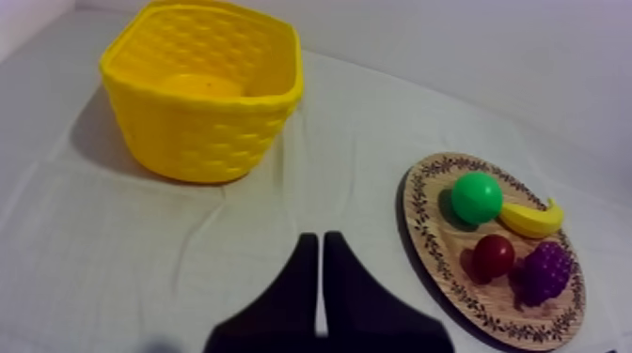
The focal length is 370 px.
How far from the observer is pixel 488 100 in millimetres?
740

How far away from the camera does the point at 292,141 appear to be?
449mm

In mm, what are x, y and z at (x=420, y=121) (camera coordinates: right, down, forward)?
(179, -98, 597)

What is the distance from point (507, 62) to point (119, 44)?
72.7cm

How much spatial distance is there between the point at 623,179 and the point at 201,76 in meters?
1.208

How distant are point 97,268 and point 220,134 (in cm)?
15.4

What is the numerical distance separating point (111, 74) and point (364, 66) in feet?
1.692

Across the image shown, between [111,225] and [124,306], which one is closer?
[124,306]

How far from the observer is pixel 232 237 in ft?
1.048

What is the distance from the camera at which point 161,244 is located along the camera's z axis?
0.289m

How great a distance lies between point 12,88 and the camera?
0.365 metres

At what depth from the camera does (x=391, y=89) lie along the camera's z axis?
2.130ft

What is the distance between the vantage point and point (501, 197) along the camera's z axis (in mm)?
411

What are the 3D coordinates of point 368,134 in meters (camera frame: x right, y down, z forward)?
(0.075, -0.064, 0.515)

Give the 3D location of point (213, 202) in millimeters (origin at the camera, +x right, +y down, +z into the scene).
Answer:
(-98, 22, 343)

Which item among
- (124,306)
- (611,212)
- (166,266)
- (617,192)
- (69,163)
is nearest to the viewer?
(124,306)

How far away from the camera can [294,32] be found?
0.401 m

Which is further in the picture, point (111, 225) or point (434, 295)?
point (434, 295)

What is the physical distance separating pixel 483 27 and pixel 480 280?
1.711 feet

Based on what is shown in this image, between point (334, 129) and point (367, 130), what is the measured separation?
0.176ft

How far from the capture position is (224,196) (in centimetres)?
35.3

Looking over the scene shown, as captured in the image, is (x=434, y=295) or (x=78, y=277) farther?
(x=434, y=295)

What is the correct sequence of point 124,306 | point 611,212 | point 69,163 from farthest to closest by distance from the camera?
point 611,212 > point 69,163 > point 124,306
